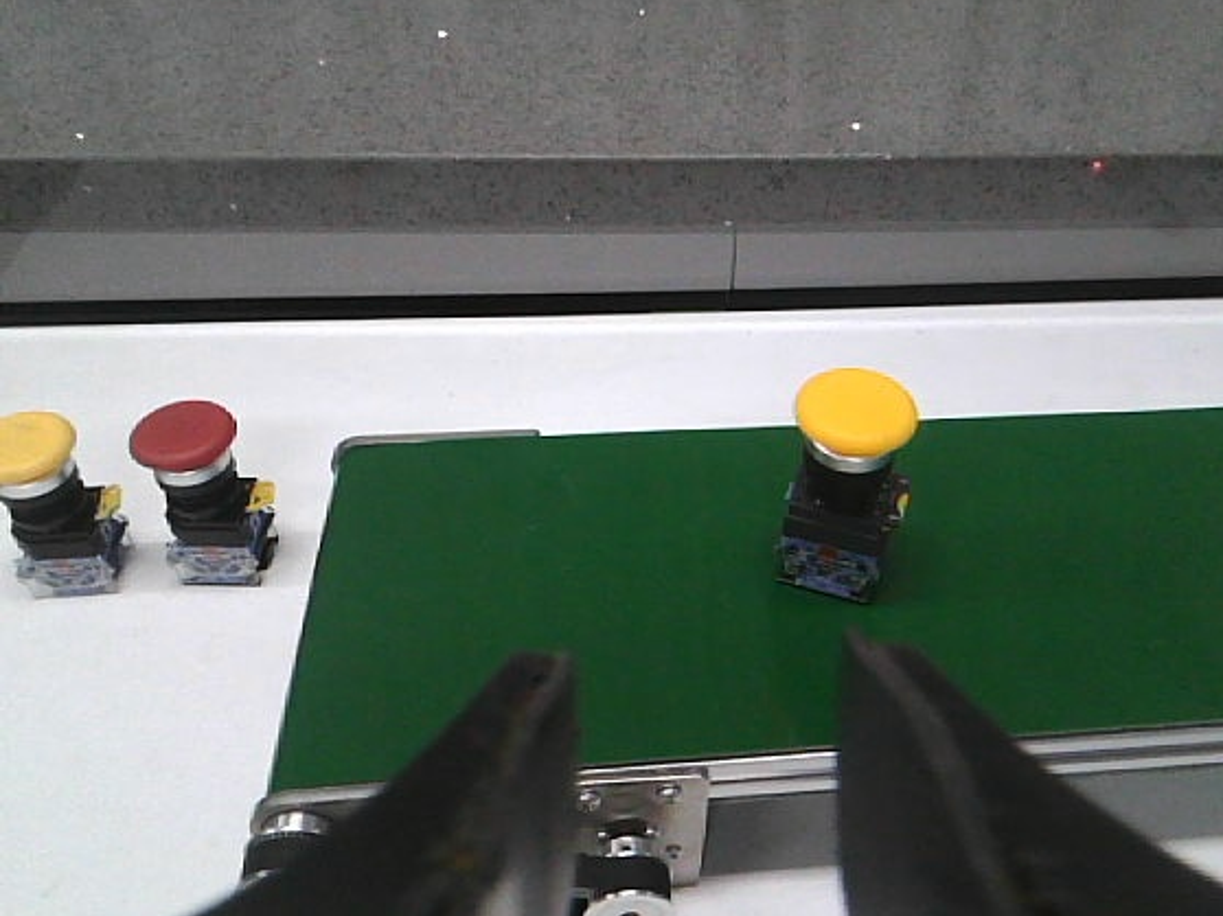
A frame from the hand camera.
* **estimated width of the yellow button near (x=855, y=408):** 37 mm.
